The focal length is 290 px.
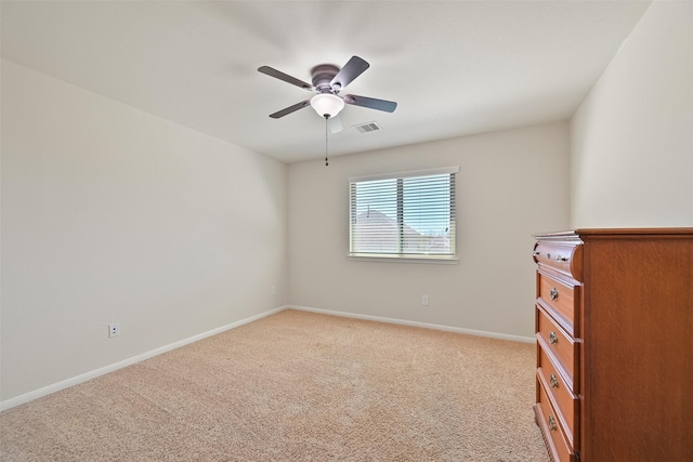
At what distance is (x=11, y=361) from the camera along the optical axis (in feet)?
6.70

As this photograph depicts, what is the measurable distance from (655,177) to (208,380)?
10.6 feet

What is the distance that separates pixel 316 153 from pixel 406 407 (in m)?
3.35

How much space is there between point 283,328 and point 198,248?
4.64 feet

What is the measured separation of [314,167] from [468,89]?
2.65 m

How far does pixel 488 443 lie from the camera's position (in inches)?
65.0

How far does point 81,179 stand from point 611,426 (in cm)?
360

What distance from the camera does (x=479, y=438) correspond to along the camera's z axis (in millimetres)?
1687

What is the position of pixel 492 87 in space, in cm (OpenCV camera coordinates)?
(117, -116, 236)

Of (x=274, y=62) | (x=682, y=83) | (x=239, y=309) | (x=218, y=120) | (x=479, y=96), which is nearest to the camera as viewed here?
(x=682, y=83)

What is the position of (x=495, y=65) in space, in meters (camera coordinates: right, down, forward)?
(1.05, -1.17, 2.06)

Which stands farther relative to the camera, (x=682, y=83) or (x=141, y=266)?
(x=141, y=266)

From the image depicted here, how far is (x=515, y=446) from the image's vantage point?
63.8 inches

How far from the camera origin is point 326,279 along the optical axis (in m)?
4.45

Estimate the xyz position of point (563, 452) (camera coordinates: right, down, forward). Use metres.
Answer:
(0.93, 0.95, 1.25)

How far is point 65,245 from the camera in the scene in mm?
2330

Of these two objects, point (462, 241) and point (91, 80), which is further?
point (462, 241)

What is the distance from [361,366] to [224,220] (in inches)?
95.0

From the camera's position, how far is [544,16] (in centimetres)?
160

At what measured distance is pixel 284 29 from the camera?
5.61ft

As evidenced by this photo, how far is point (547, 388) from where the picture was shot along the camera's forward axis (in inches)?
60.3

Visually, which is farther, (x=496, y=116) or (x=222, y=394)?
(x=496, y=116)

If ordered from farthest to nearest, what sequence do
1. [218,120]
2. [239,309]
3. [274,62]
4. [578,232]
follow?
1. [239,309]
2. [218,120]
3. [274,62]
4. [578,232]
